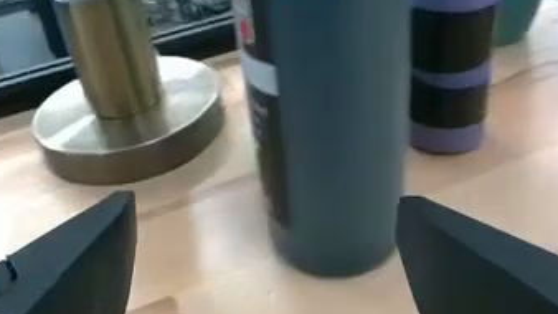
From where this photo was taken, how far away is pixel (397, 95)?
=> Around 6.2 in
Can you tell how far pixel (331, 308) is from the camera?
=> Around 6.9 in
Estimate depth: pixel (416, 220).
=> Around 4.0 in
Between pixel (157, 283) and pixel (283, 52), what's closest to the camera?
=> Pixel (283, 52)
